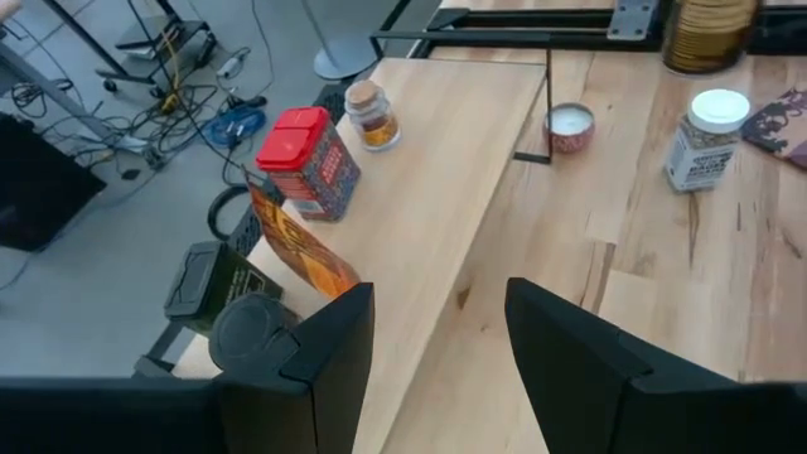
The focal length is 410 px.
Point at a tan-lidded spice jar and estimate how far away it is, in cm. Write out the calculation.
Position in the image: (368, 107)
Edge pixels: (356, 84), (388, 148)
Apparent size = sqrt((388 - 356)^2 + (148 - 84)^2) = 72 px
Physical size ≈ 6.6 cm
Distance = focal length * physical size / apparent size = 410 * 6.6 / 72 = 37.6 cm
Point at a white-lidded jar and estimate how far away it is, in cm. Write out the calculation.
Position in the image: (708, 133)
Edge pixels: (679, 191), (729, 91)
Apparent size = sqrt((729 - 679)^2 + (191 - 91)^2) = 112 px
Physical size ≈ 10.7 cm
Distance = focal length * physical size / apparent size = 410 * 10.7 / 112 = 39.2 cm
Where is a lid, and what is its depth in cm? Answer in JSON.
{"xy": [721, 106], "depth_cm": 37.0}
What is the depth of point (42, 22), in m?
2.877
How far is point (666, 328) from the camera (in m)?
0.384
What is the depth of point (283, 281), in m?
0.356
